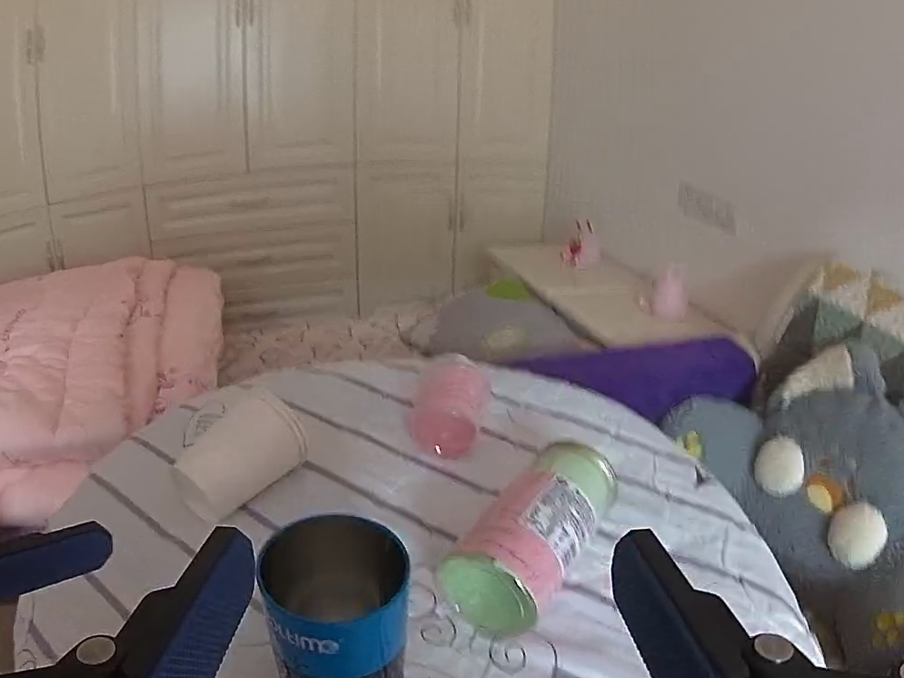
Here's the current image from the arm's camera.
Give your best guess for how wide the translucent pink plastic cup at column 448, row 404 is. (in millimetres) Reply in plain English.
60 mm or so.
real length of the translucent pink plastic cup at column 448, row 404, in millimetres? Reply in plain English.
85 mm or so.
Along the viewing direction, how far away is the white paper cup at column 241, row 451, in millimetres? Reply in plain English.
I'd say 387 mm.
